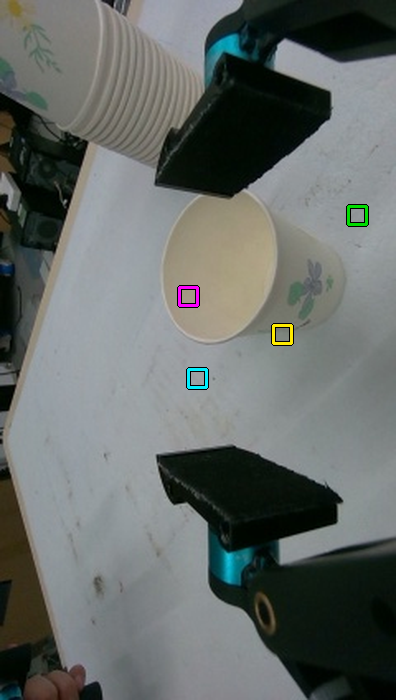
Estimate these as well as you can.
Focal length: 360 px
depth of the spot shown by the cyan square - 289 mm
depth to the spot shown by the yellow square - 230 mm
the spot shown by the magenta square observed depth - 194 mm
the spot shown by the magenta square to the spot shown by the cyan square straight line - 109 mm
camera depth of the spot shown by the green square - 195 mm
